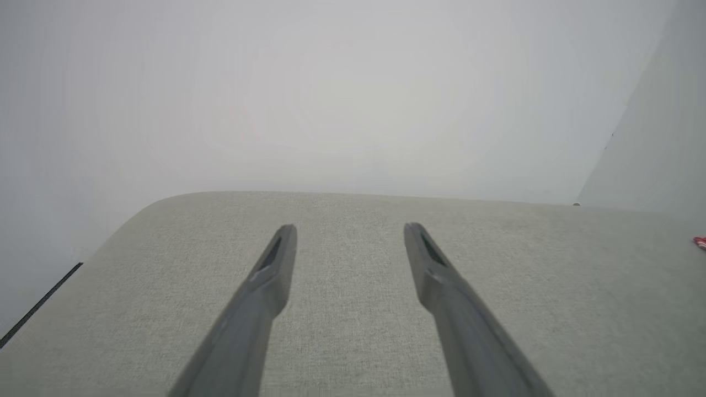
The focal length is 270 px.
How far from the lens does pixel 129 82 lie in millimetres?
513

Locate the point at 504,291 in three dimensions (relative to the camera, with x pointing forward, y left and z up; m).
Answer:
(0.289, -0.165, -0.111)

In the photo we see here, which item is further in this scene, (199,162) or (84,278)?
(199,162)

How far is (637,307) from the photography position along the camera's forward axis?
28.1 cm

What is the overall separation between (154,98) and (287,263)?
610 mm

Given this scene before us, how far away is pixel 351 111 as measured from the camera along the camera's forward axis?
1.891ft

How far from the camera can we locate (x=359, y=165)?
63.9 cm

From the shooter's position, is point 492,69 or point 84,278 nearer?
point 84,278

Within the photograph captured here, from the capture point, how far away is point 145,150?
22.78 inches

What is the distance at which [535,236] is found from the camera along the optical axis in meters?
0.387

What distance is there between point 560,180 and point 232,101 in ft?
2.784

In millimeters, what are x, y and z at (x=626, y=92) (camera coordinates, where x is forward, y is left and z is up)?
(635, -679, 237)

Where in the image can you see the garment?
(700, 242)

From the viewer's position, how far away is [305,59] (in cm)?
51.4

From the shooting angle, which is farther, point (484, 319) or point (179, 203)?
point (179, 203)

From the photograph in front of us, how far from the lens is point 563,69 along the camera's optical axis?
583 millimetres

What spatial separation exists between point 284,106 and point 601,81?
72.9 centimetres
